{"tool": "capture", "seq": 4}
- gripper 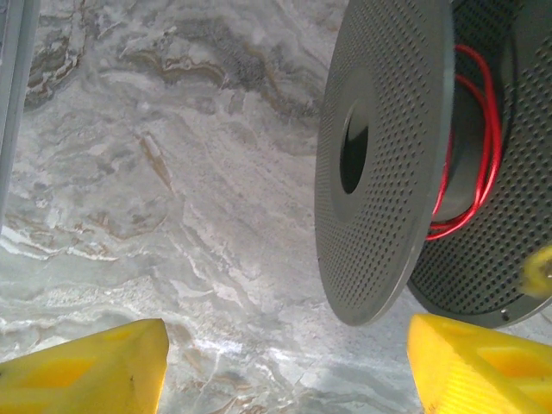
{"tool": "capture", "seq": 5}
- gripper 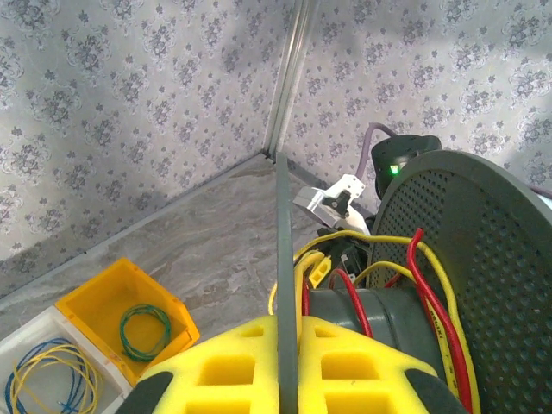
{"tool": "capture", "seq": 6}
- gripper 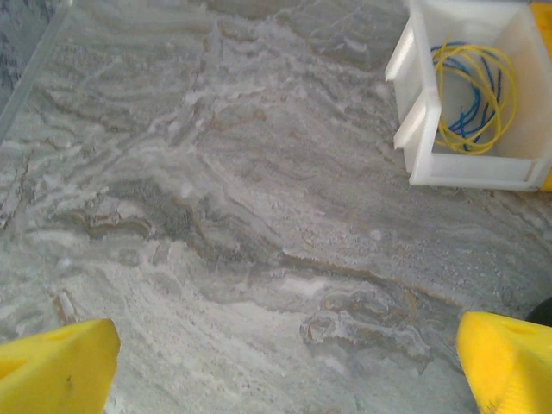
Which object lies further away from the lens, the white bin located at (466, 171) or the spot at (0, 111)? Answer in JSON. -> {"value": "spot at (0, 111)"}
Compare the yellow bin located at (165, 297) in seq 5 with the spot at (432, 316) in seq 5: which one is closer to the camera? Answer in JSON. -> {"value": "spot at (432, 316) in seq 5"}
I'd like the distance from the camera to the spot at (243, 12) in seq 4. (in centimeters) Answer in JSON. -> {"value_cm": 29.1}
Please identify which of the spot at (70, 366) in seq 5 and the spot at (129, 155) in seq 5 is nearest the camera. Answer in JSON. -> {"value": "spot at (70, 366) in seq 5"}
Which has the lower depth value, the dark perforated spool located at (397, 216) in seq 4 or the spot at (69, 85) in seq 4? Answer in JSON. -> {"value": "dark perforated spool located at (397, 216) in seq 4"}
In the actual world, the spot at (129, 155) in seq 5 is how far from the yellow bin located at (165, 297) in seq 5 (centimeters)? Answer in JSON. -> {"value_cm": 27.0}
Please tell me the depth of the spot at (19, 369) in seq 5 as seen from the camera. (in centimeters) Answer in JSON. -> {"value_cm": 45.1}
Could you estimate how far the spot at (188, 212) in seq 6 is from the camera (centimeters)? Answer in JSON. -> {"value_cm": 30.2}
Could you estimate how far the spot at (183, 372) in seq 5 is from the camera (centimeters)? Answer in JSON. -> {"value_cm": 6.4}
